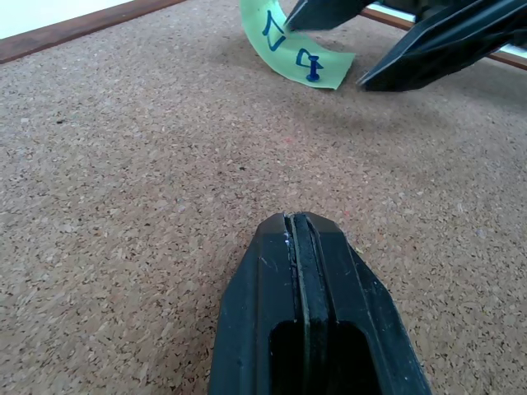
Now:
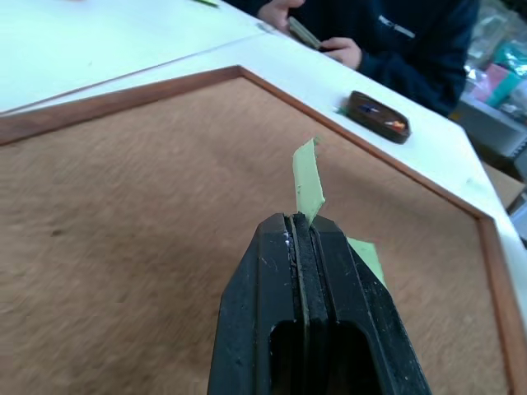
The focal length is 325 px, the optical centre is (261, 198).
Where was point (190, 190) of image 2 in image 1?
[192, 78]
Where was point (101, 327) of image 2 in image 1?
[103, 189]
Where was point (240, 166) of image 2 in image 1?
[246, 54]
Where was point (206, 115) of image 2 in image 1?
[209, 15]
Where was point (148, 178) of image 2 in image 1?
[148, 72]
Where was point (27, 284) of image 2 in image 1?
[36, 161]
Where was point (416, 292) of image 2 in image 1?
[456, 149]
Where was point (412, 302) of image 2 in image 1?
[450, 158]
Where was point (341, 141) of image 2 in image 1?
[369, 22]
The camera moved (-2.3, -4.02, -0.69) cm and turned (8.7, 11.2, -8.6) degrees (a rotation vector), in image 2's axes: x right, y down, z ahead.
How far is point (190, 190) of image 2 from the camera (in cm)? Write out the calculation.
Same point in image 1: (192, 78)
Lens distortion: small
With the camera's turn undone = (192, 78) rotated by (-8.7, -11.2, 8.6) degrees = (143, 113)
Parallax in y = 113 − 190 = -77 px
Pixels from centre = 113 − 198 = -85 px
Depth = (focal length × move down − pixels from centre × move ahead) ÷ parallax = (325 × (-4.02) − (-85) × (-0.69)) ÷ (-77) = (-1306.5 − 58.65) ÷ (-77) = -1365.15 ÷ (-77) = 17.7 cm
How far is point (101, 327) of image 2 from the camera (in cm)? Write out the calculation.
Same point in image 1: (103, 189)
Lens distortion: small
With the camera's turn undone = (103, 189) rotated by (-8.7, -11.2, 8.6) degrees = (15, 209)
Parallax in y = 209 − 327 = -118 px
Pixels from centre = 209 − 198 = 11 px
Depth = (focal length × move down − pixels from centre × move ahead) ÷ parallax = (325 × (-4.02) − 11 × (-0.69)) ÷ (-118) = (-1306.5 − (-7.59)) ÷ (-118) = -1298.91 ÷ (-118) = 11.0 cm
